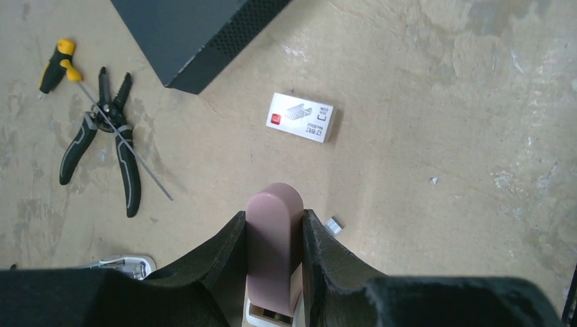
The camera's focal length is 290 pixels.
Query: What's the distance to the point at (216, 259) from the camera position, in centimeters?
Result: 8.4 centimeters.
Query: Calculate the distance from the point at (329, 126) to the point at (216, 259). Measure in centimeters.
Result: 17.5 centimeters.
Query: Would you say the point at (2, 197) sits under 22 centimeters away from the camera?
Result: No.
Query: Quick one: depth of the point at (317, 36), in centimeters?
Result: 25.1 centimeters.
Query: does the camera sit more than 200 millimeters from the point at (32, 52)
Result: Yes.
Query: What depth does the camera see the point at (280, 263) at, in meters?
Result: 0.122 meters.
